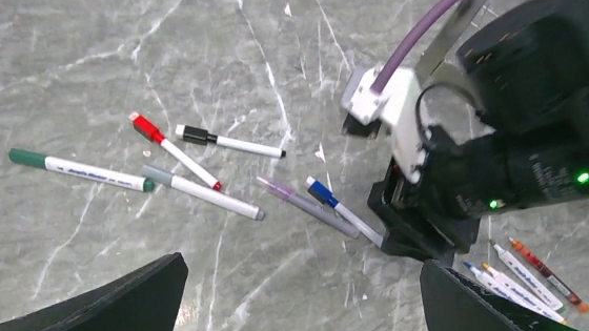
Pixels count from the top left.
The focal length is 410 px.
Looking down the gripper's axis, the fingertips are behind the green cap at (x=21, y=157) by 7.4 inches.
The bare white pen barrel at (x=157, y=173) lies roughly 11.3 inches from the fingertips.
Laterally, the grey pen at (x=283, y=191) lies away from the gripper tips by 1.3 inches to the left.
The camera sees the grey pen at (x=283, y=191) at a depth of 16.4 inches.
With the gripper as reference, the green cap at (x=21, y=157) sits to the left.
